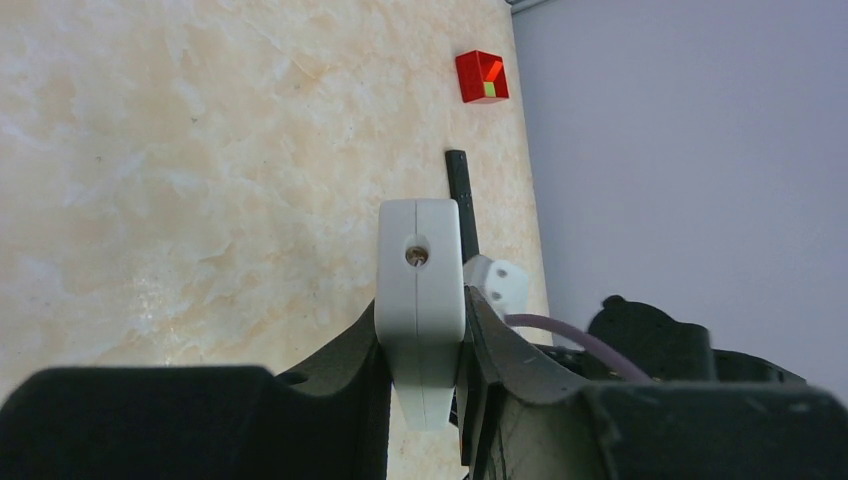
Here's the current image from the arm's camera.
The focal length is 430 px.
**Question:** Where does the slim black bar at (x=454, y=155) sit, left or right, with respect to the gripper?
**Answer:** right

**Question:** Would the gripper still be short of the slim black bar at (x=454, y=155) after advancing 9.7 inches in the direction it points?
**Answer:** yes

